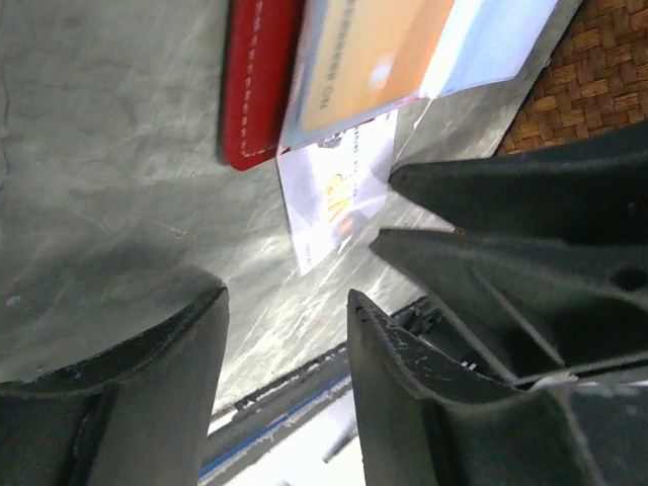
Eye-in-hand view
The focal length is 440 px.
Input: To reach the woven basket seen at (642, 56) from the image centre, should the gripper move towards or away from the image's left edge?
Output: away from
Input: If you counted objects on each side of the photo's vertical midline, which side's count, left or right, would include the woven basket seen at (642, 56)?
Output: right
